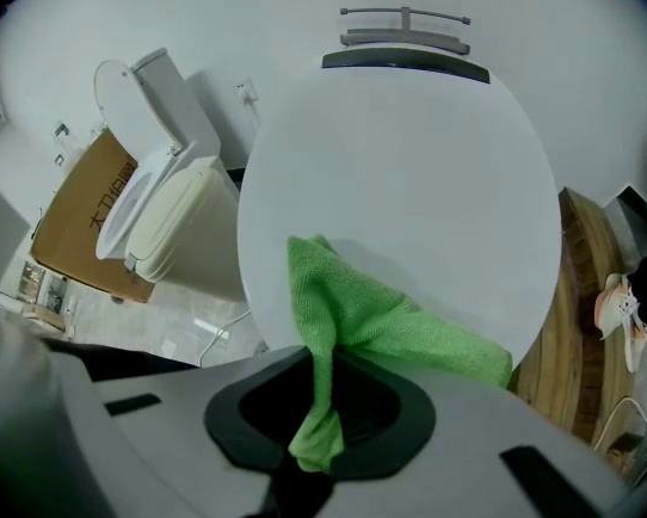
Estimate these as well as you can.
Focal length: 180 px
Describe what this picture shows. A dark gripper holds a green cloth against a large, smooth, white rounded surface, with other items standing on the floor around it.
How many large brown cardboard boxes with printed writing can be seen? Just one
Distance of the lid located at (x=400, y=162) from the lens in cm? 15.0 centimetres
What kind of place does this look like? It looks like a bathroom area with white walls, or a space set up like one.
